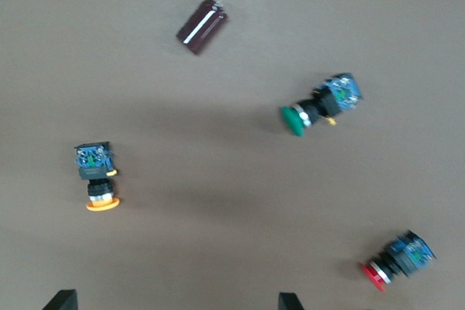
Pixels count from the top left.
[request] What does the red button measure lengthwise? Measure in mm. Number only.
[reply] 79
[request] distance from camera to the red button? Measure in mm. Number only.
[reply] 416
